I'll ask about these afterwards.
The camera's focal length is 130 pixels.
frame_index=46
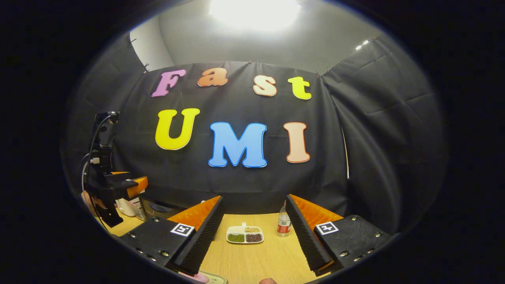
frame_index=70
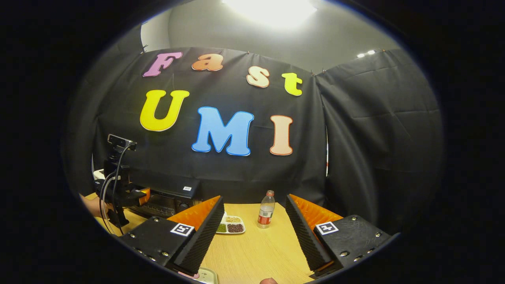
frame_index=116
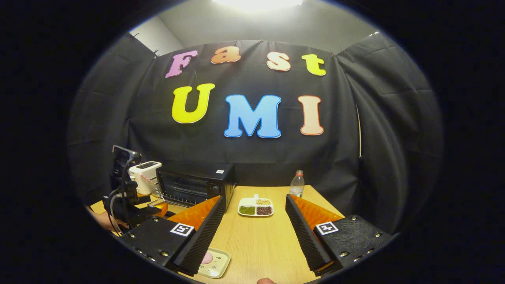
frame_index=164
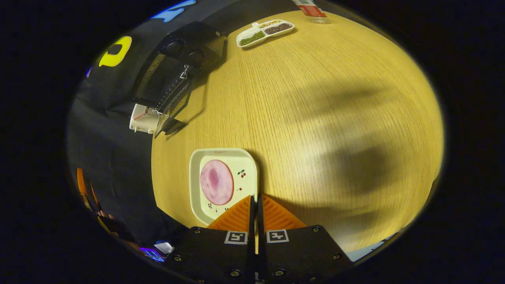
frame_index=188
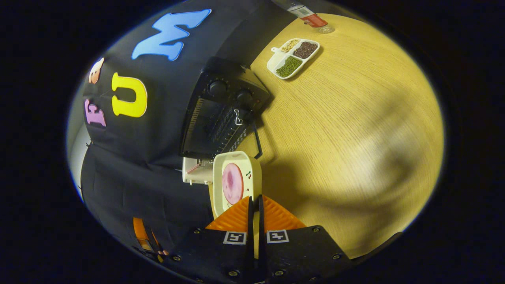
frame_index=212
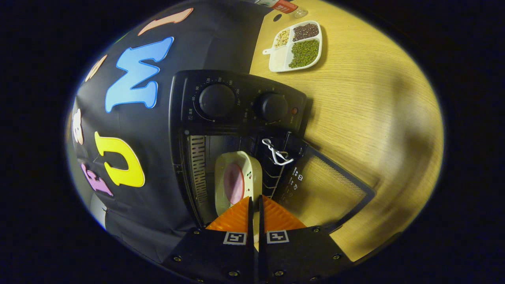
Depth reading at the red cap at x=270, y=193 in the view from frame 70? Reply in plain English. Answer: Maybe 0.475 m.
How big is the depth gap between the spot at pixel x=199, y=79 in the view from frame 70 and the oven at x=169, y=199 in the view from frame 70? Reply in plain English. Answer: by 0.356 m
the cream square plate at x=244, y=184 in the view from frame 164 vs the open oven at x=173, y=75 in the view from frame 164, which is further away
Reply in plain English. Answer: The more distant is the open oven.
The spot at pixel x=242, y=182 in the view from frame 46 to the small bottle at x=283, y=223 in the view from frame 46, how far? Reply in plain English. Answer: Around 0.360 m.
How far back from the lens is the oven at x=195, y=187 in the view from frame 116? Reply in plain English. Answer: Around 0.556 m.
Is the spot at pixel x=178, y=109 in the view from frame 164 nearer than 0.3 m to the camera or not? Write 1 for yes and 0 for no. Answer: 1
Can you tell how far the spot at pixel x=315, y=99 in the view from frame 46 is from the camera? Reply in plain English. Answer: 0.892 m.
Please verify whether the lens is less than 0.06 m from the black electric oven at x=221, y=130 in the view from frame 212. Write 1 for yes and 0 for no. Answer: 0
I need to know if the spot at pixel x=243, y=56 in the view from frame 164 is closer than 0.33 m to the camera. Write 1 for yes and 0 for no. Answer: 1
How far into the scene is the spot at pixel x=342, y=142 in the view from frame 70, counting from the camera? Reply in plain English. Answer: The spot at pixel x=342, y=142 in the view from frame 70 sits about 0.799 m away.
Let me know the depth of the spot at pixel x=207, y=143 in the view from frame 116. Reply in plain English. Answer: I'd say 0.755 m.
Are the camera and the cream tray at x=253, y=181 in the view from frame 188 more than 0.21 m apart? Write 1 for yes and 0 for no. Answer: 0
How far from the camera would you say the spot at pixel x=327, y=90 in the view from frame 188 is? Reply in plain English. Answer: 0.176 m or so.
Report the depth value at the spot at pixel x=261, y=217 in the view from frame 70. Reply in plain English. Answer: 0.463 m.
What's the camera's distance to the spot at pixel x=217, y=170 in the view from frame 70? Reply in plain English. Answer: It's about 0.688 m away.
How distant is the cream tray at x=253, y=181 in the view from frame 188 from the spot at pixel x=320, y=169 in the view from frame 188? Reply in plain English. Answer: 0.112 m
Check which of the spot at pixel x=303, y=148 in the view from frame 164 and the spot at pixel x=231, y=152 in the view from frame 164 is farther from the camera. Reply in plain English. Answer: The spot at pixel x=231, y=152 in the view from frame 164 is deeper.
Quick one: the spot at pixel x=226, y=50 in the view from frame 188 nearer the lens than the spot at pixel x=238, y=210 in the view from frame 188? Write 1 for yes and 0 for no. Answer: 0
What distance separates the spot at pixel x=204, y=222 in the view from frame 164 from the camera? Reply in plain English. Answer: The camera is 0.163 m from the spot at pixel x=204, y=222 in the view from frame 164.
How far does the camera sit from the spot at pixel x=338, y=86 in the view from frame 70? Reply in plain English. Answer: Around 0.808 m.
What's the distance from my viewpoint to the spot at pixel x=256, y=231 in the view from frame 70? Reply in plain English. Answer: Roughly 0.422 m from the viewpoint.
